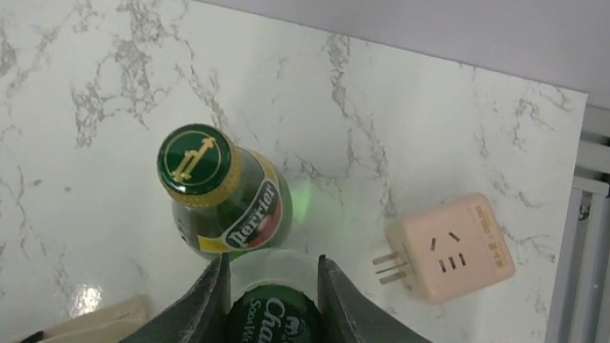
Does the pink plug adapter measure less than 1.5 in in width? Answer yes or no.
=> no
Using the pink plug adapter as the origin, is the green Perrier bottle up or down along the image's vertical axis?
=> up
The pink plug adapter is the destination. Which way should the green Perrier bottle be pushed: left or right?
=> right
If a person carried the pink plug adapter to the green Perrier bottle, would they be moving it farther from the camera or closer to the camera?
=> closer
